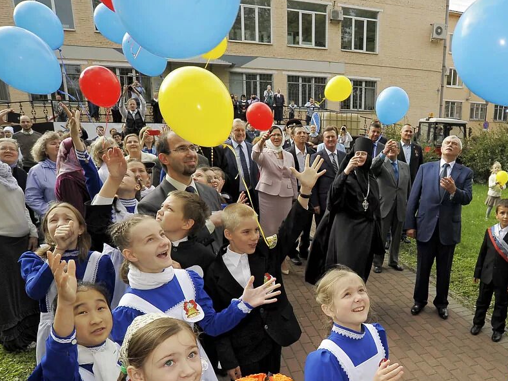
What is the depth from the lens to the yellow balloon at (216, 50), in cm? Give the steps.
Opposite edges: (203, 58), (228, 39)
Real size across the view ≈ 37.5 cm
Apparent size = √((228 - 203)² + (58 - 39)²) = 31 px
Focal length ≈ 360 px
Depth = focal length × real size / apparent size = 360 × 37.5 / 31 = 435.5 cm
